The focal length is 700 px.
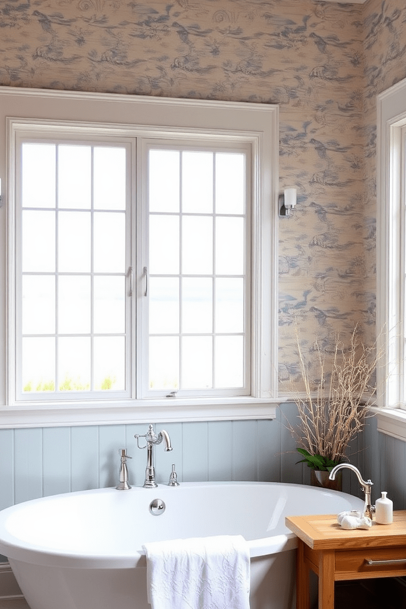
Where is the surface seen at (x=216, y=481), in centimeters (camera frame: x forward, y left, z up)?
(341, -6, -86)

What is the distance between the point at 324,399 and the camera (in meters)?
3.62

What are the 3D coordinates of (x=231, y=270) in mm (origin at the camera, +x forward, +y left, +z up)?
(3599, -145, 172)

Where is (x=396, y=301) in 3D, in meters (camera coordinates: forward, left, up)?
(3.39, -0.93, 0.01)

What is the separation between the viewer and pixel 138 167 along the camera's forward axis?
3.45 m

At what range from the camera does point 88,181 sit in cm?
343

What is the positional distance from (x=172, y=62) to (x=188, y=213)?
73 cm

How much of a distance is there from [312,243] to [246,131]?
656mm

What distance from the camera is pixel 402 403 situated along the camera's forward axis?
335cm

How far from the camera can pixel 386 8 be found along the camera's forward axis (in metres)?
3.42

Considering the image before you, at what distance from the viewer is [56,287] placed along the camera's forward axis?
3.39 metres

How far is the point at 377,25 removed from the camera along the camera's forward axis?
351 cm

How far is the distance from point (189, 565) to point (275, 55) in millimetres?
2491

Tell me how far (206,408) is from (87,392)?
59 cm

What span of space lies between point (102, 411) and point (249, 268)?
40.5 inches

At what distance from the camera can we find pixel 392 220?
11.1ft

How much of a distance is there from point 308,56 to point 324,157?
0.51m

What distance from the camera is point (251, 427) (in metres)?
3.53
